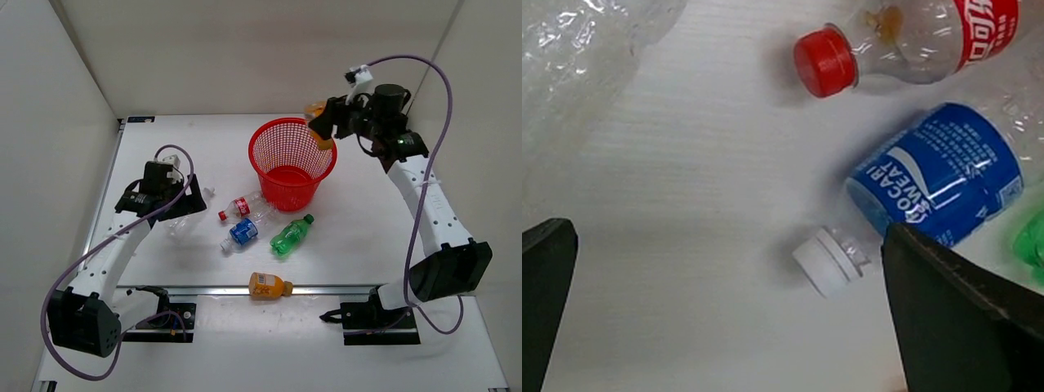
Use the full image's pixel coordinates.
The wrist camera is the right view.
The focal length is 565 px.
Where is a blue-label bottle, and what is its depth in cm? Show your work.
Pixel: (945, 181)
Edges: (939, 107), (1012, 200)
Span in the image = √((1012 - 939)² + (200 - 107)²) = 118 px
Real span ≈ 5.9 cm
Distance = focal length × real span / span in the image = 565 × 5.9 / 118 = 28.2 cm
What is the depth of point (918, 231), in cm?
13.4
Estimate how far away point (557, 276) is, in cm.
13.9
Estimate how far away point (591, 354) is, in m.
0.299
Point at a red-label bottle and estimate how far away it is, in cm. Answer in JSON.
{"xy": [945, 16], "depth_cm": 24.3}
